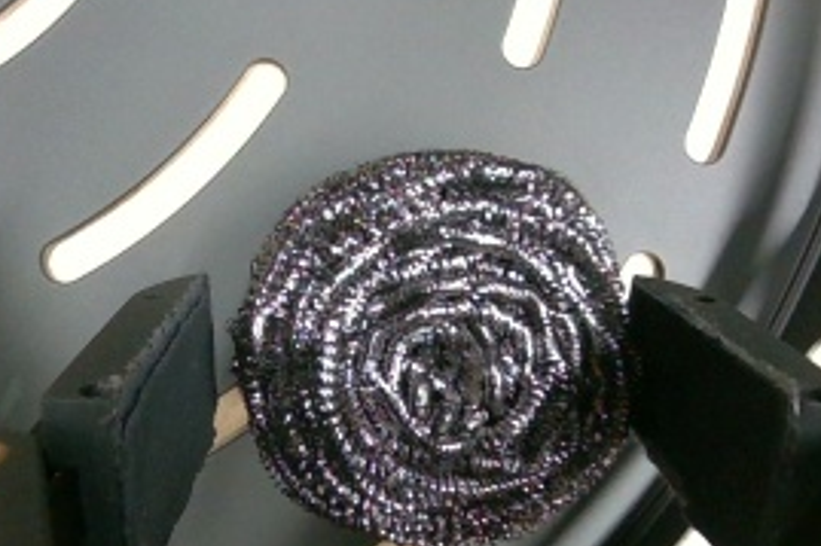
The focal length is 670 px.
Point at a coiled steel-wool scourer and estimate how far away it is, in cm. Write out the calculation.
Position in the image: (434, 361)
Edge pixels: (246, 390), (623, 314)
Size in pixels = √((623 - 246)² + (390 - 314)²) = 385 px
Real size ≈ 4.8 cm
Depth = focal length · real size / size in pixels = 670 · 4.8 / 385 = 8.4 cm
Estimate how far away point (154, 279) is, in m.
0.123
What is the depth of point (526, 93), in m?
0.127
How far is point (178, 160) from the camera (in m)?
0.123
